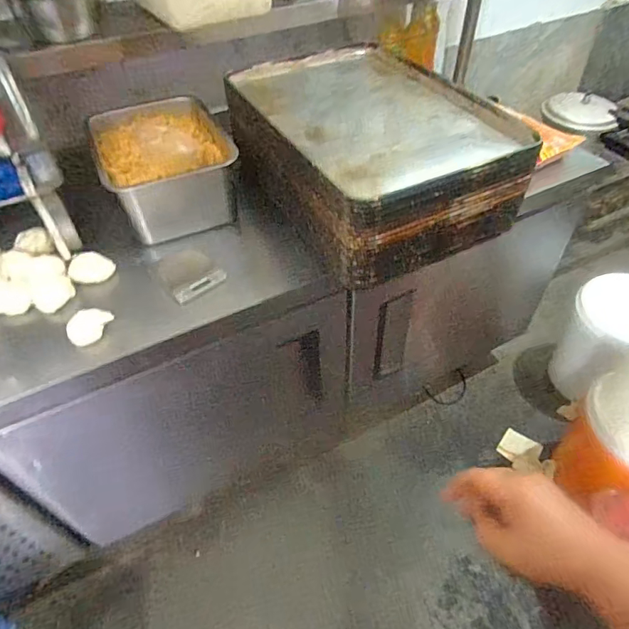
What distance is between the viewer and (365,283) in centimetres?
83.8

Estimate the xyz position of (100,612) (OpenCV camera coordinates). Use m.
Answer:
(-0.554, 0.775, 1.166)

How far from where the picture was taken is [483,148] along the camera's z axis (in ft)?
2.776

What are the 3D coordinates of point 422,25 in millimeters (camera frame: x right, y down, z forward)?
(294, -784, 1309)

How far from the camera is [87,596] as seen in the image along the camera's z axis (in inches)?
46.02

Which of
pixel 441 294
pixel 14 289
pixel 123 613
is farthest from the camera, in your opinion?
pixel 441 294

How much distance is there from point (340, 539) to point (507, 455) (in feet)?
2.069

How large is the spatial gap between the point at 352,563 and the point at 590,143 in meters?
1.733

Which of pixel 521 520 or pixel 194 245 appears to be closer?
pixel 521 520

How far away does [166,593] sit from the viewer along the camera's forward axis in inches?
48.07

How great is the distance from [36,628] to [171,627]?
1.037ft

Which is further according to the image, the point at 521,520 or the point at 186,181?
the point at 186,181

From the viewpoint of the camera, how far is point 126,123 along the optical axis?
107.6 cm

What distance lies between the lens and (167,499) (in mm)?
1313

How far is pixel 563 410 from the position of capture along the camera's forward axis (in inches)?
61.99

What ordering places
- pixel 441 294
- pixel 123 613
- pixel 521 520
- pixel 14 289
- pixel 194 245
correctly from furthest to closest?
pixel 441 294, pixel 123 613, pixel 194 245, pixel 14 289, pixel 521 520

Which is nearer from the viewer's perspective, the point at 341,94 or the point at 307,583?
the point at 341,94

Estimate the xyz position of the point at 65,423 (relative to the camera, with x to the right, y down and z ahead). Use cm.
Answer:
(-63.4, 28.0, 117.6)

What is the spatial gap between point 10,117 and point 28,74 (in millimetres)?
541

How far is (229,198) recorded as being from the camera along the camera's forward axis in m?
1.001

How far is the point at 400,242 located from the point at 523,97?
1.567m

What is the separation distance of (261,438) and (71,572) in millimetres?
586

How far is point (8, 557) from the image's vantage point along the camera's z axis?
3.309ft
